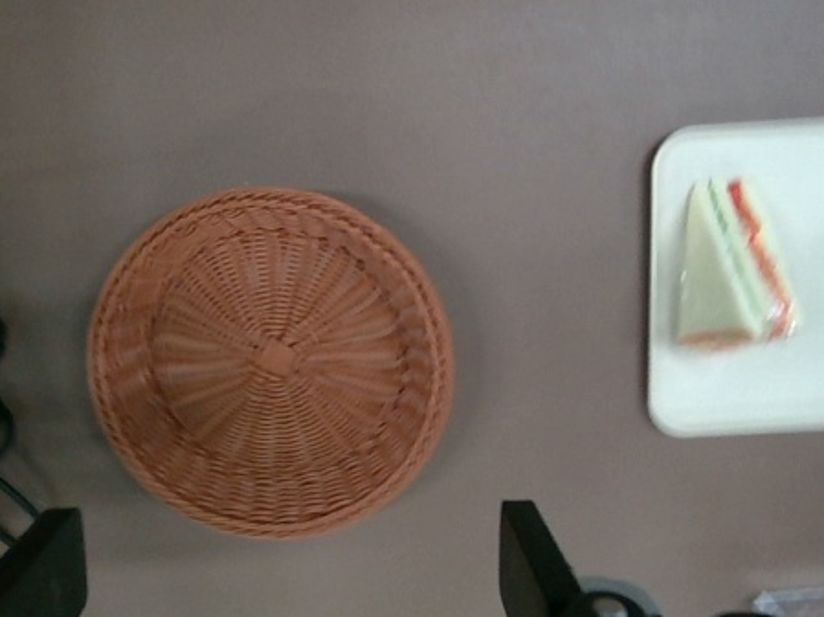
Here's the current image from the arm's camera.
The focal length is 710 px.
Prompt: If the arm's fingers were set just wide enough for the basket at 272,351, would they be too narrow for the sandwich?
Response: No

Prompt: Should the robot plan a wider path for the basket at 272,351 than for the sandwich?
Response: Yes

